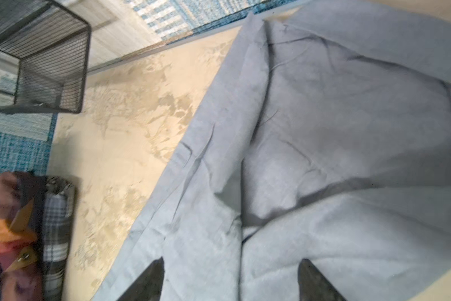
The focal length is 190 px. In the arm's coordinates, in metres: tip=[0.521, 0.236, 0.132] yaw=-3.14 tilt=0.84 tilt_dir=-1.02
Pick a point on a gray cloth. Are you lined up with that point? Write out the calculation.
Gray cloth: pixel (339, 160)
Going straight down, the gripper lands at: (282, 242)
Error right in the image ≈ 0.053 m
Error up in the image ≈ 0.068 m
Image right, in the arm's axes = (cos(yaw), sin(yaw)) = (cos(-3.14), sin(-3.14)) = (-1.000, -0.002)
Image up, in the arm's axes = (-sin(yaw), cos(yaw)) = (0.002, -1.000)
Move = error right * image right + error up * image up = 0.053 * (-1.000, -0.002) + 0.068 * (0.002, -1.000) = (-0.053, -0.068) m
Goal = tip + move = (0.521, 0.236) + (-0.053, -0.068) = (0.468, 0.168) m
Distance to move = sqrt((-0.053)^2 + (-0.068)^2) = 0.086 m
Lined up (within 0.02 m)? 0.086 >= 0.02, so no
